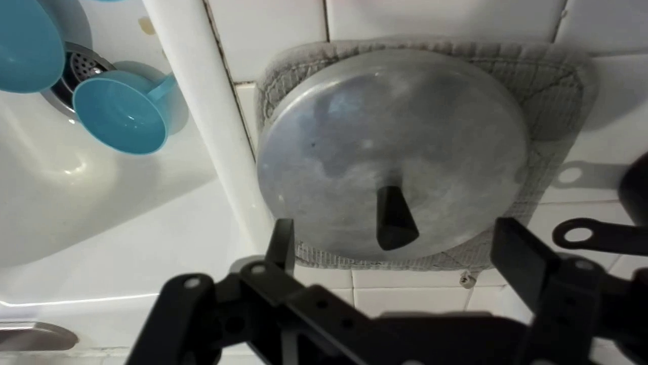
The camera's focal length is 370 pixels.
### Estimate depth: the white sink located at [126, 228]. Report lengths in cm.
46.4 centimeters

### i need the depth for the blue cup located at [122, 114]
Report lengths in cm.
42.8 centimeters

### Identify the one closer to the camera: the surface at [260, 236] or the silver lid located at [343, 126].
The silver lid located at [343, 126]

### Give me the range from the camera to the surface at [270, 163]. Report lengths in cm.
20.3 centimeters

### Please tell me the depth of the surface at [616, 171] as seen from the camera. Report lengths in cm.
23.9 centimeters

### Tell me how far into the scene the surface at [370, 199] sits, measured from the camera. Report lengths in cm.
21.7 centimeters

